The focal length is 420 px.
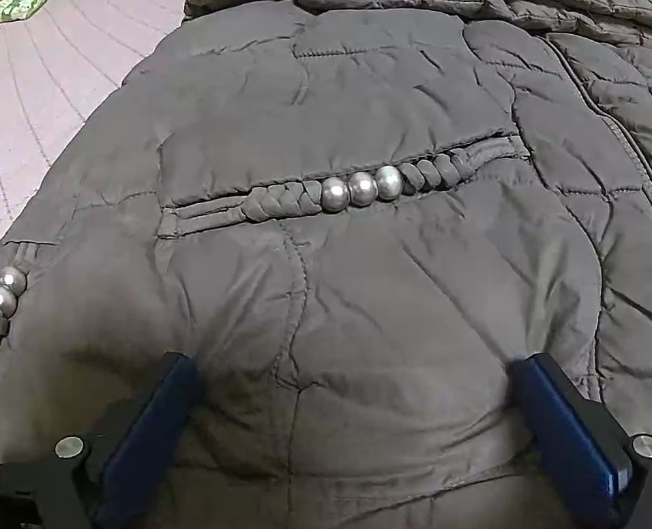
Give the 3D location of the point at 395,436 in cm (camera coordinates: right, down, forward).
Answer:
(1.6, 4.2, 9.4)

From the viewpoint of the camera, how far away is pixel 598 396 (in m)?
0.090

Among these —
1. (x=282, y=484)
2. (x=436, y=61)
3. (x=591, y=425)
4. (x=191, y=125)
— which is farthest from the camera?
(x=436, y=61)

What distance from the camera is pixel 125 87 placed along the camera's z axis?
18.9cm

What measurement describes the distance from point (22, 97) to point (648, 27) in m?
0.523

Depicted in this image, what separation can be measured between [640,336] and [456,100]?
0.118m

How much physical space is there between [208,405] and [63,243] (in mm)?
82

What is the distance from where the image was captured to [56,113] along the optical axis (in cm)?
24.4

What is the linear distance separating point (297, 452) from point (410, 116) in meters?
0.128

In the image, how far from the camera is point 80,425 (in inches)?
3.72

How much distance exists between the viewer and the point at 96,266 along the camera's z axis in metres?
0.125

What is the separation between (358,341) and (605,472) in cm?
7.0

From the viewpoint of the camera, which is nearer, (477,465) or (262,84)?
(477,465)

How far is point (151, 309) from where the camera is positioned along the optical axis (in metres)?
0.118

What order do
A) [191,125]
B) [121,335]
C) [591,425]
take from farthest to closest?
1. [191,125]
2. [121,335]
3. [591,425]

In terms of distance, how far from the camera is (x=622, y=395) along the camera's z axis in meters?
0.088

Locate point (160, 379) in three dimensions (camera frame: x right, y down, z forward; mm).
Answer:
(-41, 28, 95)

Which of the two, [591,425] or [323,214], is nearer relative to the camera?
[591,425]

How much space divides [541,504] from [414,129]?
0.435 ft

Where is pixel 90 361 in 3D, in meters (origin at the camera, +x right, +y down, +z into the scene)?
(-0.068, 0.029, 0.106)

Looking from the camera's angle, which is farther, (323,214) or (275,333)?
(323,214)

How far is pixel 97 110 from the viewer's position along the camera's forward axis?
178 mm

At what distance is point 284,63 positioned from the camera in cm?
19.0
